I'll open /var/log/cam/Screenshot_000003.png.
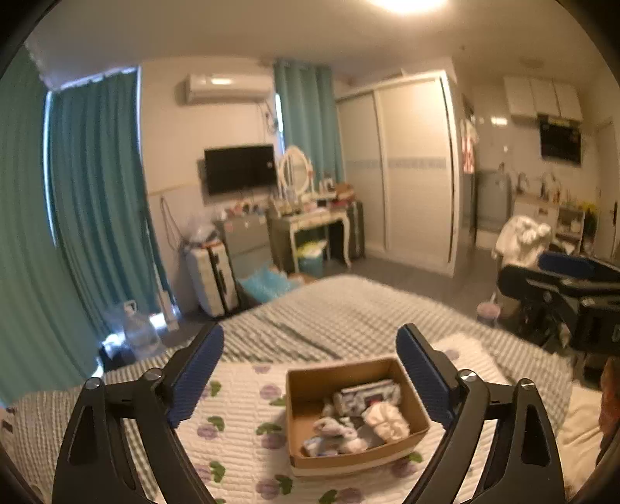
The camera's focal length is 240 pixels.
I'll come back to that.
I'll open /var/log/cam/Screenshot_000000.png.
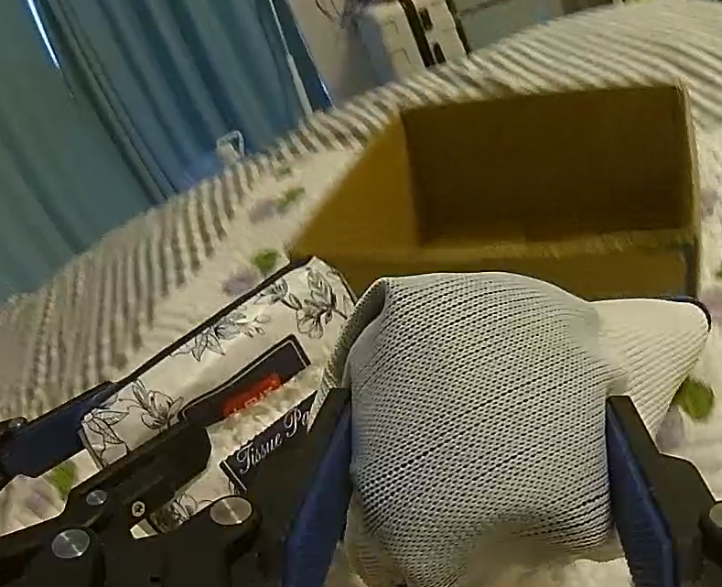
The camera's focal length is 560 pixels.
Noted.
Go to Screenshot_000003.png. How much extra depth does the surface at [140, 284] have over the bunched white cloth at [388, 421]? Roughly 147 cm
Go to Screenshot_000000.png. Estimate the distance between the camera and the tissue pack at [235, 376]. Roughly 19 cm
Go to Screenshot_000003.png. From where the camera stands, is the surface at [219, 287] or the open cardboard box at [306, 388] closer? The open cardboard box at [306, 388]
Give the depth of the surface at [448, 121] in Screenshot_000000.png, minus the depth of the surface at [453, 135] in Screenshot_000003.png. -127 cm
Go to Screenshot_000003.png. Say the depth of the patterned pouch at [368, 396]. Roughly 37 cm
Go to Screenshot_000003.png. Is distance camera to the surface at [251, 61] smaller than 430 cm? Yes
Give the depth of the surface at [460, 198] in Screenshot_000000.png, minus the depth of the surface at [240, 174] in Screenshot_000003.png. -164 cm
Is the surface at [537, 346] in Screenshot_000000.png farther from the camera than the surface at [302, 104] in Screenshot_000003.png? No
